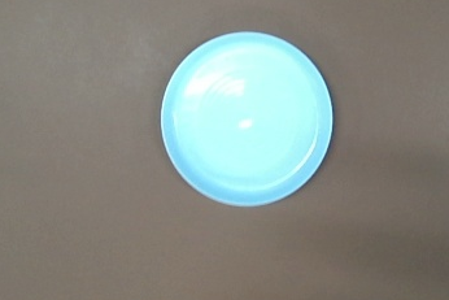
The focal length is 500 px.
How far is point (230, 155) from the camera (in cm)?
56.2
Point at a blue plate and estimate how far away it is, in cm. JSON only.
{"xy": [247, 118], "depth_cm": 55.5}
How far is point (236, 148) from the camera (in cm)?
56.0
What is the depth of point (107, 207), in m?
0.587
